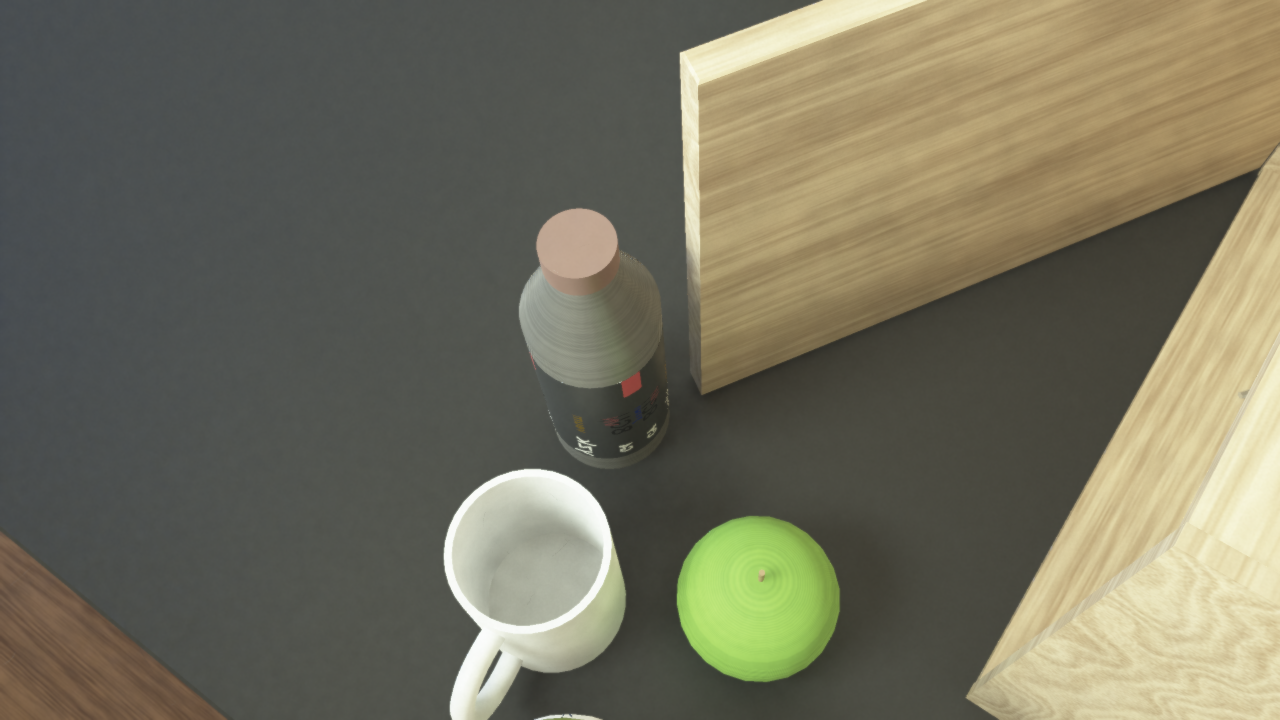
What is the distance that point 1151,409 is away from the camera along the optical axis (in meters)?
0.538

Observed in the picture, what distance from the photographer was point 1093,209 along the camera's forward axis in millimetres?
555

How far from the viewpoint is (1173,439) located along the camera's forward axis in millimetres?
531

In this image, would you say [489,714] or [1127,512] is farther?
[1127,512]

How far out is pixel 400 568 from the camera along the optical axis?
53.3 centimetres

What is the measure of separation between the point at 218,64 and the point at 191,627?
0.339 m

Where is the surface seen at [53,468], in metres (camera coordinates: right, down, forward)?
(-0.296, 0.055, 0.564)

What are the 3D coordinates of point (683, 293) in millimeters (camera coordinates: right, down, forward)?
(23, -35, 588)

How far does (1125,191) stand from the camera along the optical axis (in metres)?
0.552

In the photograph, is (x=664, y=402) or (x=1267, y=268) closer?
(x=664, y=402)

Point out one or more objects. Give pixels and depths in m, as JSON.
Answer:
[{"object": "mug", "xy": [530, 578], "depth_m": 0.523}]

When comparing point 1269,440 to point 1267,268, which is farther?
point 1267,268

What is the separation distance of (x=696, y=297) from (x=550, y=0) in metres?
0.291

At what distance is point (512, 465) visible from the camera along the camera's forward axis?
552 mm

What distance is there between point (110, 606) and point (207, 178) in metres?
0.244

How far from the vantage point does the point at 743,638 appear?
17.85 inches

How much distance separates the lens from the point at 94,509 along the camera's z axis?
55.4 cm

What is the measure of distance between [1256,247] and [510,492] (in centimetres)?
40.1
